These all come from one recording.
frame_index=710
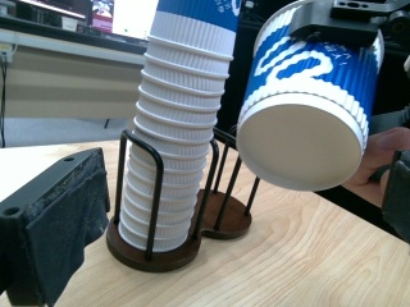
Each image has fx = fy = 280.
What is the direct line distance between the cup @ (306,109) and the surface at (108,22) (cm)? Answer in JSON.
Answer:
{"value_cm": 206.1}
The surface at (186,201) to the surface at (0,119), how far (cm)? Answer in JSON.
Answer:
{"value_cm": 142.5}
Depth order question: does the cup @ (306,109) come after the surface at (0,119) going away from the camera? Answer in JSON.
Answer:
{"value": false}
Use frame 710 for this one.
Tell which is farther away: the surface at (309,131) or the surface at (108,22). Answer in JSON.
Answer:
{"value": "surface at (108,22)"}
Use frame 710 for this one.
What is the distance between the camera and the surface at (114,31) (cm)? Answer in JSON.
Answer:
{"value_cm": 190.1}
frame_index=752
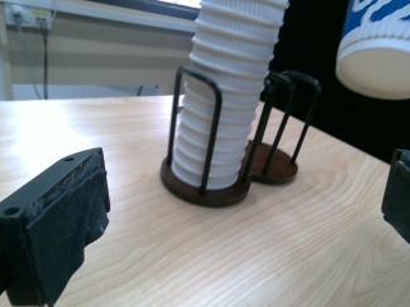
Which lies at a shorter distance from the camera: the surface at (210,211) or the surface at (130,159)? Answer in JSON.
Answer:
{"value": "surface at (210,211)"}
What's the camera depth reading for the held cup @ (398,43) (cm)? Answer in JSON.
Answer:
{"value_cm": 13.9}
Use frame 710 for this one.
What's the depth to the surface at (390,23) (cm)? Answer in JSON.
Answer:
{"value_cm": 11.7}
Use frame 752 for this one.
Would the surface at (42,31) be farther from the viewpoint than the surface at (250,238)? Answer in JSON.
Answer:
{"value": true}
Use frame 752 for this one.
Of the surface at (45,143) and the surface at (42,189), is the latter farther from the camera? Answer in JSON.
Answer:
{"value": false}
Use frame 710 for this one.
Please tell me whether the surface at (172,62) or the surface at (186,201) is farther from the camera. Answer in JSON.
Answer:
{"value": "surface at (186,201)"}
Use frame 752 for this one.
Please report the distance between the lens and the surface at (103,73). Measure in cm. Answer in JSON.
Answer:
{"value_cm": 155.4}
